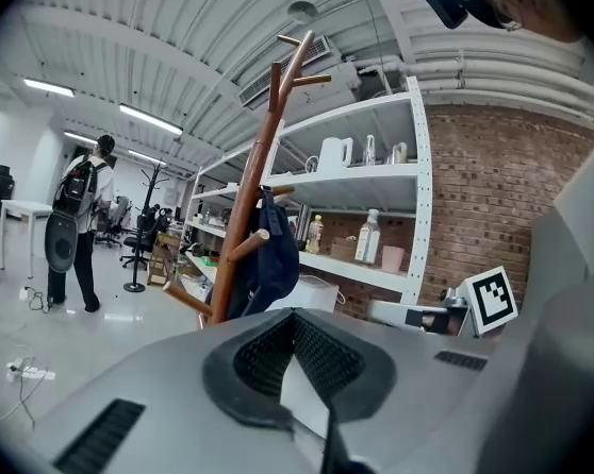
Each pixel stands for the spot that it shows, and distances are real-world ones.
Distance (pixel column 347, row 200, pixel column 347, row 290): 0.7m
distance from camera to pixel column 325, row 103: 1.4m
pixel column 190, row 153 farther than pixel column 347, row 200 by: 2.6m
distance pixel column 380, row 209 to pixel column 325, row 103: 1.3m
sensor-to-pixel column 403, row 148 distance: 0.6m
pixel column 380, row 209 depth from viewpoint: 1.1m
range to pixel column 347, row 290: 1.3m
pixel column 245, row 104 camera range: 1.6m
